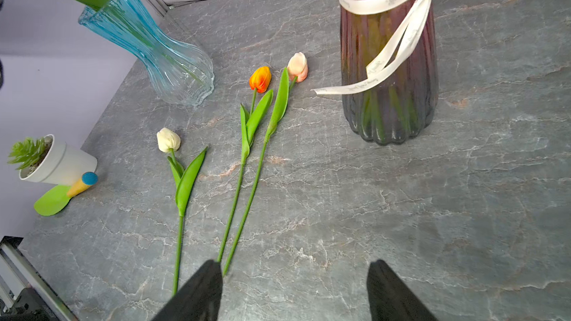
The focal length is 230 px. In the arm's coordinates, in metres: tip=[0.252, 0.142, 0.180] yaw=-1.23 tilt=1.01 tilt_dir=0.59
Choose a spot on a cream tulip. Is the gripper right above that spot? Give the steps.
Cream tulip: at (168, 139)
Spot straight below the gripper: (353, 278)
Offset right in the picture ≈ -0.291 m
Offset up in the picture ≈ 0.198 m
Picture right, in the arm's axes = (cos(yaw), sin(yaw)) = (cos(-1.23), sin(-1.23)) = (0.334, -0.942)
Picture up, in the arm's axes = (-sin(yaw), cos(yaw)) = (0.942, 0.334)
Move = offset right * picture right + offset up * picture up = -0.291 * (0.334, -0.942) + 0.198 * (0.942, 0.334) = (0.089, 0.340) m
New position = tip + move = (0.252, 0.142) + (0.089, 0.340) = (0.341, 0.482) m
Distance to move = sqrt(0.089^2 + 0.340^2) = 0.351 m
Lined up (within 0.02 m)? 0.351 >= 0.02, so no
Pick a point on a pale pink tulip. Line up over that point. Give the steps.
Pale pink tulip: at (297, 66)
Spot straight below the gripper: (353, 278)
Offset right in the picture ≈ -0.050 m
Offset up in the picture ≈ 0.273 m
Picture right, in the arm's axes = (cos(yaw), sin(yaw)) = (cos(-1.23), sin(-1.23)) = (0.334, -0.942)
Picture up, in the arm's axes = (-sin(yaw), cos(yaw)) = (0.942, 0.334)
Move = offset right * picture right + offset up * picture up = -0.050 * (0.334, -0.942) + 0.273 * (0.942, 0.334) = (0.240, 0.138) m
New position = tip + move = (0.252, 0.142) + (0.240, 0.138) = (0.492, 0.280) m
Distance to move = sqrt(0.240^2 + 0.138^2) = 0.277 m
Lined up to begin with (within 0.02 m)? 0.277 >= 0.02, so no
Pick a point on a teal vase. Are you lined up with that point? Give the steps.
Teal vase: at (150, 41)
Spot straight below the gripper: (353, 278)
Offset right in the picture ≈ -0.259 m
Offset up in the picture ≈ 0.304 m
Picture right, in the arm's axes = (cos(yaw), sin(yaw)) = (cos(-1.23), sin(-1.23)) = (0.334, -0.942)
Picture up, in the arm's axes = (-sin(yaw), cos(yaw)) = (0.942, 0.334)
Move = offset right * picture right + offset up * picture up = -0.259 * (0.334, -0.942) + 0.304 * (0.942, 0.334) = (0.200, 0.346) m
New position = tip + move = (0.252, 0.142) + (0.200, 0.346) = (0.452, 0.488) m
Distance to move = sqrt(0.200^2 + 0.346^2) = 0.400 m
Lined up (within 0.02 m)? 0.400 >= 0.02, so no
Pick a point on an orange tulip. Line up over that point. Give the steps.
Orange tulip: at (261, 79)
Spot straight below the gripper: (353, 278)
Offset right in the picture ≈ -0.115 m
Offset up in the picture ≈ 0.273 m
Picture right, in the arm's axes = (cos(yaw), sin(yaw)) = (cos(-1.23), sin(-1.23)) = (0.334, -0.942)
Picture up, in the arm's axes = (-sin(yaw), cos(yaw)) = (0.942, 0.334)
Move = offset right * picture right + offset up * picture up = -0.115 * (0.334, -0.942) + 0.273 * (0.942, 0.334) = (0.219, 0.200) m
New position = tip + move = (0.252, 0.142) + (0.219, 0.200) = (0.471, 0.342) m
Distance to move = sqrt(0.219^2 + 0.200^2) = 0.297 m
Lined up to begin with (within 0.02 m)? 0.297 >= 0.02, so no
